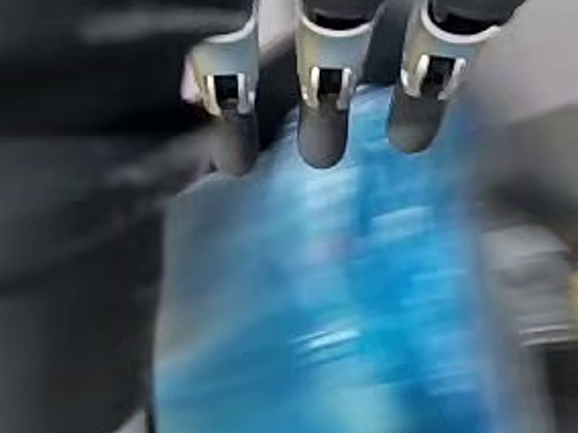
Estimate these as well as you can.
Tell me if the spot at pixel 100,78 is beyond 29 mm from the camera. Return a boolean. True
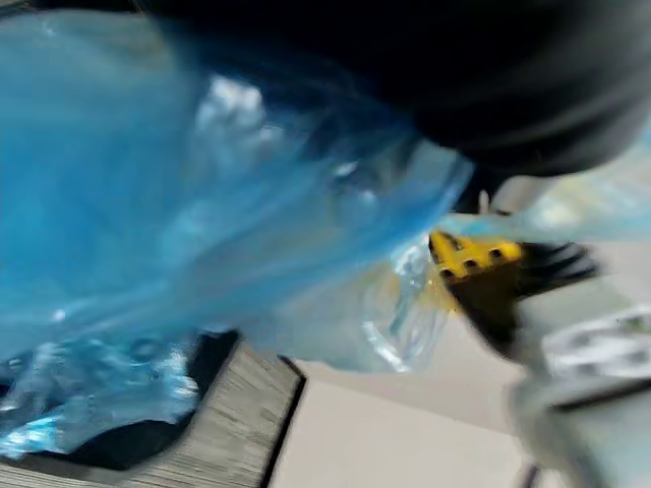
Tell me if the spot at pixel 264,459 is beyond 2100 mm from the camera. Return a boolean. False
